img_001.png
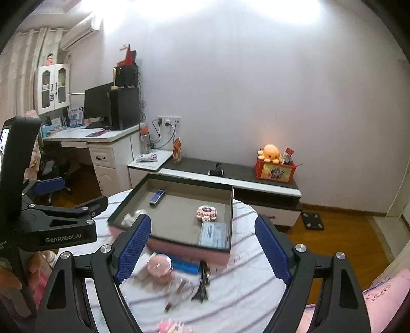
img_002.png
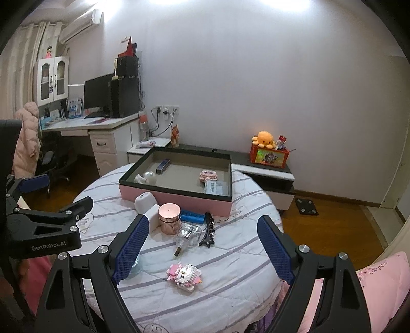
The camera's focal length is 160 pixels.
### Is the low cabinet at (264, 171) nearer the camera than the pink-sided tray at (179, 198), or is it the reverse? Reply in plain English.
The pink-sided tray, I think.

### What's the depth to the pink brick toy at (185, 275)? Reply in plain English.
Depth: 0.206 m.

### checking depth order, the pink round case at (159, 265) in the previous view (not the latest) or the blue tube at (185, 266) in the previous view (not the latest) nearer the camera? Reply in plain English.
The nearer one is the pink round case.

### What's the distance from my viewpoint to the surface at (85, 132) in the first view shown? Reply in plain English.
Estimated at 1.223 m.

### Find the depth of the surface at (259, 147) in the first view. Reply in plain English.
1.344 m.

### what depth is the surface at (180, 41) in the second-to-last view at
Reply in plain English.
About 1.015 m from the camera.

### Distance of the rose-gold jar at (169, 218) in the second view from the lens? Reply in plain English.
I'd estimate 0.285 m.

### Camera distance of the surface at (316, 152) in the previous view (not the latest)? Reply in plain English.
Looks like 1.219 m.

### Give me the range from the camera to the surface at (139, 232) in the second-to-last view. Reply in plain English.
Depth: 0.095 m.

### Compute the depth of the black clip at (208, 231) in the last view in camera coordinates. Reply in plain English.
About 0.310 m.

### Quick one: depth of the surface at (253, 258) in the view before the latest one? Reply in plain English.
The camera is 0.306 m from the surface at (253, 258) in the view before the latest one.

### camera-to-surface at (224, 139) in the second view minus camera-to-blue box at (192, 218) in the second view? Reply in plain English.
Depth difference is 1.149 m.

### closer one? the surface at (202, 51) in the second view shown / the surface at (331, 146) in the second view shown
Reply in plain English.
It's the surface at (202, 51) in the second view shown.

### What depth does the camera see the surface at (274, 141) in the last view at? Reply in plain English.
It's about 1.282 m away.

